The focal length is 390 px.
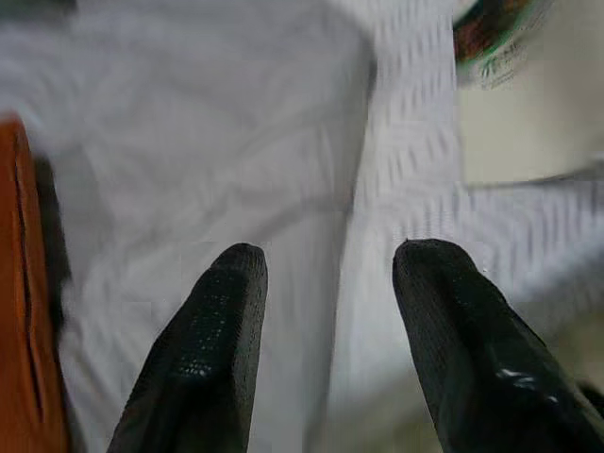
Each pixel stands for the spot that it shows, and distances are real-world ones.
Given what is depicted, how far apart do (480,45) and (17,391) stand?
0.541m

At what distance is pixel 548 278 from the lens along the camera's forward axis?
0.346 meters

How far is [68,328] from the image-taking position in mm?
325

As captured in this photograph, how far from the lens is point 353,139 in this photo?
0.401 metres

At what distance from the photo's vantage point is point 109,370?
0.304 m

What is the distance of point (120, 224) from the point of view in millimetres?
439

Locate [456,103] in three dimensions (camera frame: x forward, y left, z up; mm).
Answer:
(411, -166, 134)

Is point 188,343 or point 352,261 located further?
point 352,261

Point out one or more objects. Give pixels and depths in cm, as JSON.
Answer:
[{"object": "white blanket", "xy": [190, 142], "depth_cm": 47.4}]

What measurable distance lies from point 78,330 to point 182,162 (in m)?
0.219

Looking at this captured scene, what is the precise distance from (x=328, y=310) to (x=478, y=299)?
27.2 centimetres

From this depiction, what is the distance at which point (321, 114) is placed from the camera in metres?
0.386

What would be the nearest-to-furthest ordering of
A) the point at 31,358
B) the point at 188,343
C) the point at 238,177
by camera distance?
the point at 188,343 < the point at 31,358 < the point at 238,177

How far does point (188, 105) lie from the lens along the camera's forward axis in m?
0.509

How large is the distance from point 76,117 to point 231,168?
348 mm

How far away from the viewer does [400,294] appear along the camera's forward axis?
102 millimetres

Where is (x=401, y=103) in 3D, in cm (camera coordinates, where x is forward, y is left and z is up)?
(43.2, -11.1, 14.0)

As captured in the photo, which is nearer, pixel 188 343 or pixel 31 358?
pixel 188 343
